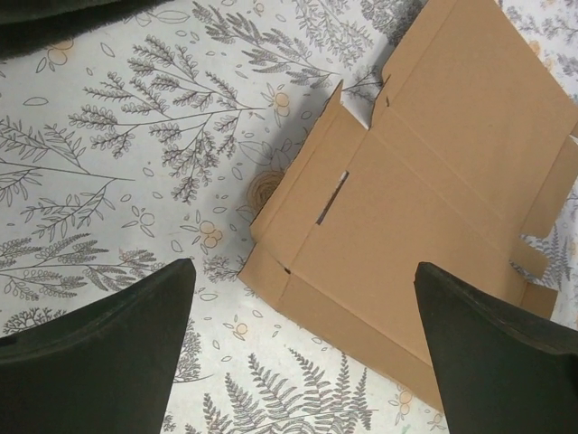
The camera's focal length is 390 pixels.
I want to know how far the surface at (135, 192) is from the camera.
24.3 centimeters
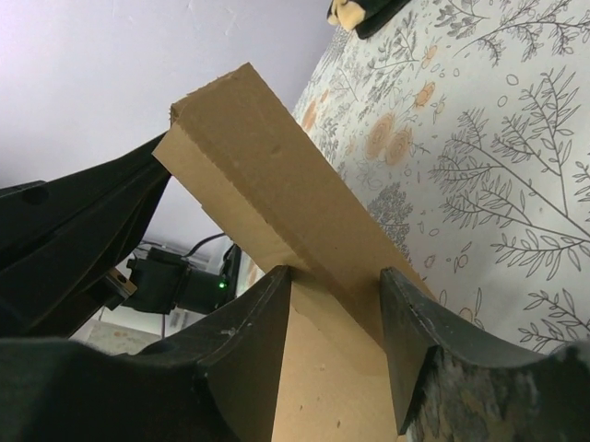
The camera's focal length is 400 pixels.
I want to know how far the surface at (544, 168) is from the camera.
14.8 centimeters
